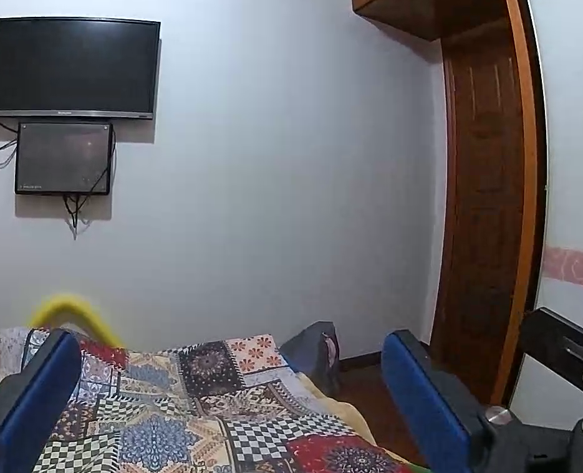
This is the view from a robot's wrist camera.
The surface at [196, 135] or the surface at [384, 66]: which one is farther away from the camera? I'd go with the surface at [384, 66].
Say the depth of the surface at [89, 434]. Approximately 1.7ft.
Camera distance of the surface at [260, 8]? Close to 5.3ft.
Next, the distance between the surface at [196, 135] and the surface at [384, 66]. Looks like 3.8ft.
Which is nearer in depth, the surface at [191, 447] or the surface at [304, 80]? The nearer one is the surface at [191, 447].
How far off is the surface at [191, 447] from the surface at [260, 8]? Best guess: 5.9ft.
